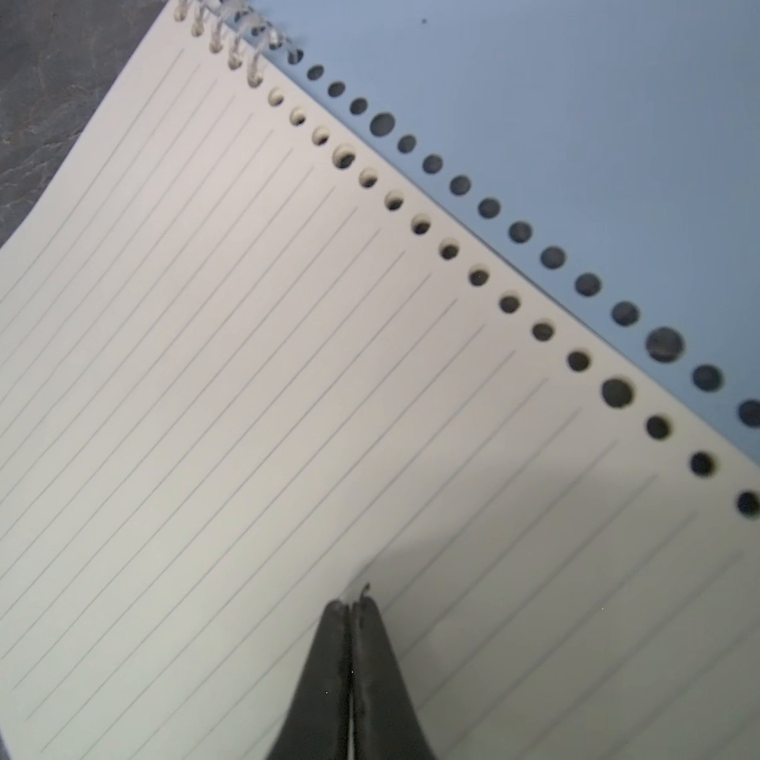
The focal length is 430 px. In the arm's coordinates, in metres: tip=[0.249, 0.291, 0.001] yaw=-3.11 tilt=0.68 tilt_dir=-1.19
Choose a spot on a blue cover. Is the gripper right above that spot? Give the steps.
Blue cover: pixel (733, 151)
Spot straight below the gripper: (353, 620)
Error right in the picture ≈ 0.079 m
Error up in the picture ≈ 0.091 m
Picture right, in the arm's axes = (cos(yaw), sin(yaw)) = (cos(-3.11), sin(-3.11)) = (-1.000, -0.032)
Picture up, in the arm's axes = (-sin(yaw), cos(yaw)) = (0.032, -1.000)
Move = error right * picture right + error up * picture up = 0.079 * (-1.000, -0.032) + 0.091 * (0.032, -1.000) = (-0.076, -0.094) m
Goal = tip + move = (0.249, 0.291) + (-0.076, -0.094) = (0.173, 0.197) m
Distance to move = sqrt((-0.076)^2 + (-0.094)^2) = 0.121 m
Lined up (within 0.02 m)? 0.121 >= 0.02, so no
